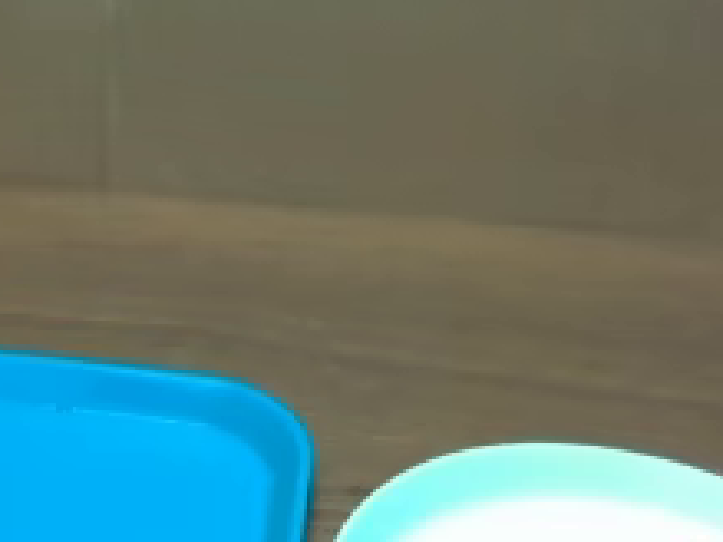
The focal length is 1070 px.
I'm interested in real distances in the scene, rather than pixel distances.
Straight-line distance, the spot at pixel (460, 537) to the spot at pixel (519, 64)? ~31.1 cm.
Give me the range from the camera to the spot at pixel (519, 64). ~60.5 cm.
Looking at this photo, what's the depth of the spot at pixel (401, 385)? ~47.8 cm.
